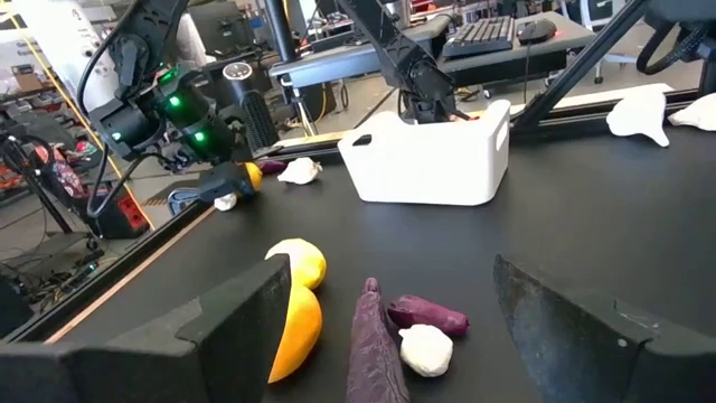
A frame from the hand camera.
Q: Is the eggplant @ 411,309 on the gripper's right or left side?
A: right
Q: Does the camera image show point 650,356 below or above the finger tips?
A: below
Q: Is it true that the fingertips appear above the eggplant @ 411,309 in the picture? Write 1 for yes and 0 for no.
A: 1
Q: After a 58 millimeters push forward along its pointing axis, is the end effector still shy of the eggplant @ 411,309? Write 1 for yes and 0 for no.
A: 1
